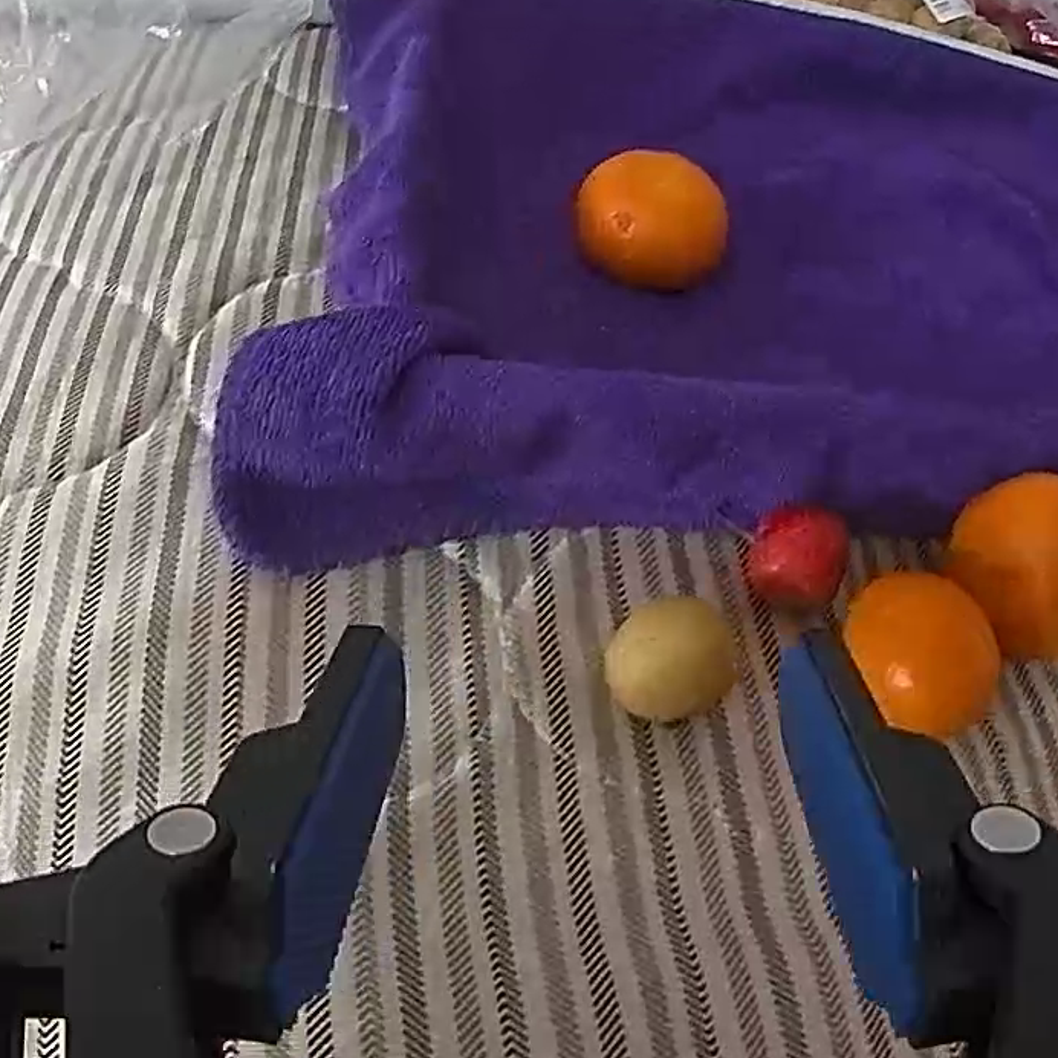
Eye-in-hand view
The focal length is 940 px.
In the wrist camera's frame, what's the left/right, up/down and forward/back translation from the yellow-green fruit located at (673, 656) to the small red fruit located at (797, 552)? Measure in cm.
Right 2.7cm / up 1.6cm / forward 2.1cm.
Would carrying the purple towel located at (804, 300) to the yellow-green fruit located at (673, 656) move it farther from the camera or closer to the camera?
Closer.
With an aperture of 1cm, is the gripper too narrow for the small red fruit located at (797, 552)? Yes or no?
Yes.
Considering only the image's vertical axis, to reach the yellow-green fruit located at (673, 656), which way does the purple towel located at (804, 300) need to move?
Down.
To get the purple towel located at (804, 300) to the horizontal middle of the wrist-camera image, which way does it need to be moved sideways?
Left.
